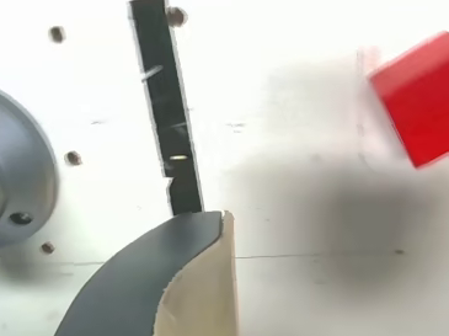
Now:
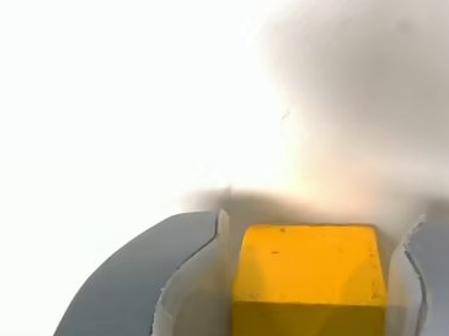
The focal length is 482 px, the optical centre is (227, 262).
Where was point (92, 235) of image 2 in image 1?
out of view
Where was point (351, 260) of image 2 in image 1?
out of view
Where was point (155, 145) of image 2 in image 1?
out of view
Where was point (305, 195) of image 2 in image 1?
out of view
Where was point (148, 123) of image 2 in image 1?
out of view
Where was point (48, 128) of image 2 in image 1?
out of view
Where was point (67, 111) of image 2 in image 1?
out of view
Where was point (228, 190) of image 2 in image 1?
out of view
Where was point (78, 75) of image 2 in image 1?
out of view
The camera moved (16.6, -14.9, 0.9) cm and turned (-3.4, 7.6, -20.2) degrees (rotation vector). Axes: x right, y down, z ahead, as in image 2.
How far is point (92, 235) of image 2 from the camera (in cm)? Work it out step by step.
Same point in image 1: out of view, so can't triangulate
Depth by eye: about 17.7 cm
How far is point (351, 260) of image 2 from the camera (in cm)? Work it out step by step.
Same point in image 1: out of view, so can't triangulate
Depth by eye: about 12.8 cm
